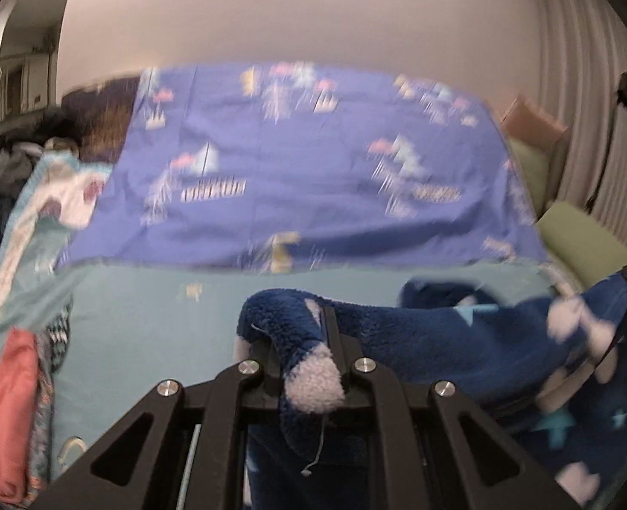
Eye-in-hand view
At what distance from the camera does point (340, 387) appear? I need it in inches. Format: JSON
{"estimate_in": 2.9}
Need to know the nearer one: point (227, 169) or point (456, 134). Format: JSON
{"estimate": "point (227, 169)"}
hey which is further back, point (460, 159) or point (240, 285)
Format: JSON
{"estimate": "point (460, 159)"}
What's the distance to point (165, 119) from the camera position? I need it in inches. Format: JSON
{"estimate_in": 27.3}
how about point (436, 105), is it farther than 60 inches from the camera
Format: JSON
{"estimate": false}
